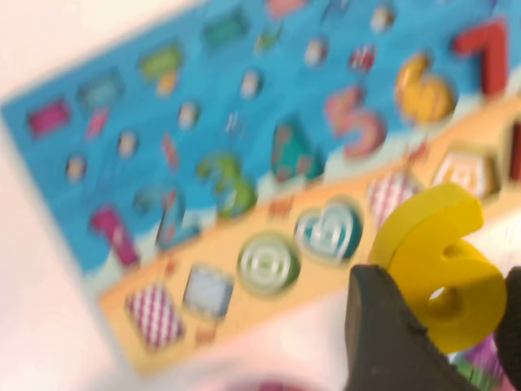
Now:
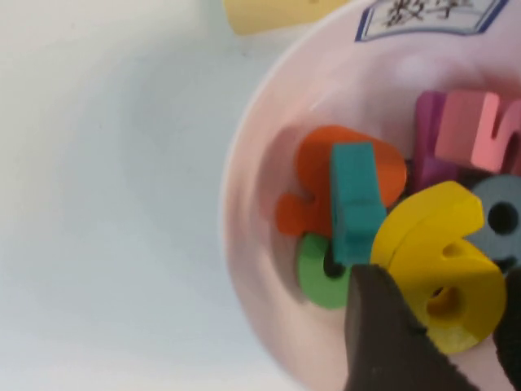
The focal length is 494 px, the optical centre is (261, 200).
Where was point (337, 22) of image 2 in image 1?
out of view
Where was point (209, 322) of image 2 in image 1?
out of view
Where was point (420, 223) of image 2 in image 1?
moved
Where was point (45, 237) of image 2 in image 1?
out of view
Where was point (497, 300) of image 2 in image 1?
moved
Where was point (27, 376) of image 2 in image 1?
out of view
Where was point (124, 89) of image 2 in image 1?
out of view
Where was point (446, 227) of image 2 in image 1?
moved
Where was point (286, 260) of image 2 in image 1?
out of view
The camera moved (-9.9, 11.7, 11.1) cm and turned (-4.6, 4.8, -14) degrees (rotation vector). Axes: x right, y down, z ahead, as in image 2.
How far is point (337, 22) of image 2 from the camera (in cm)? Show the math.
In image 1: out of view, so can't triangulate
Estimated depth: about 13.7 cm
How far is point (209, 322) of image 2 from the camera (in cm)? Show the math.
In image 1: out of view, so can't triangulate
Estimated depth: about 18.7 cm
